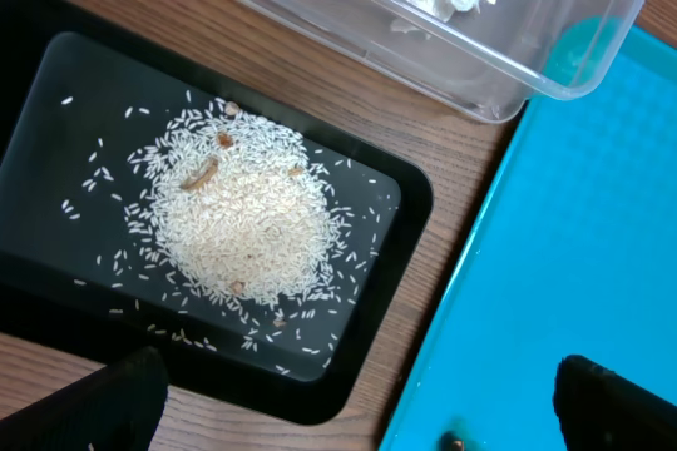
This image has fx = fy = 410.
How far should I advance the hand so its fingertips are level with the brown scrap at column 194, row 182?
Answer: Close to 0.185 m.
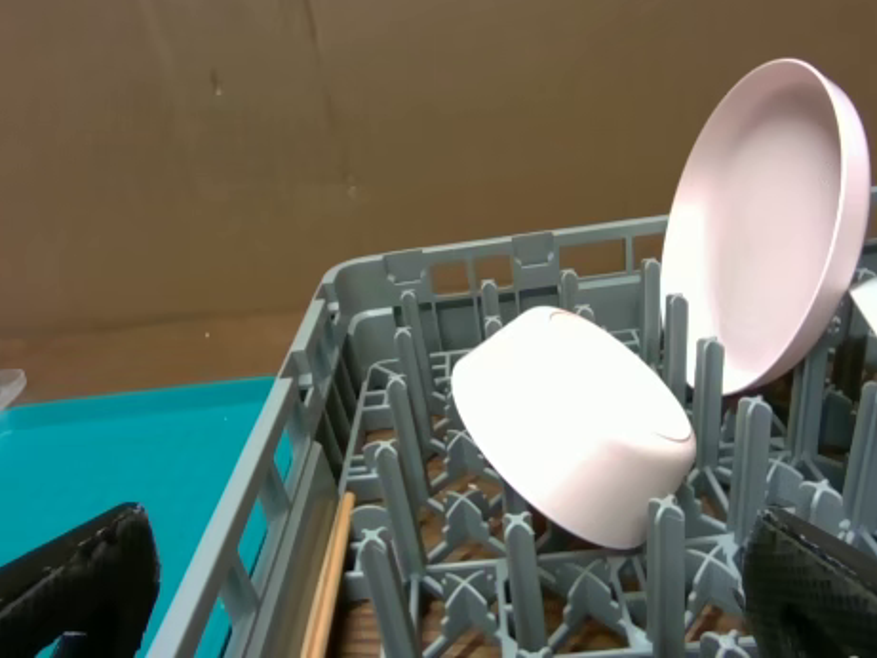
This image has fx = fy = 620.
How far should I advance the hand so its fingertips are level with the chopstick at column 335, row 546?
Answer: Close to 0.160 m.
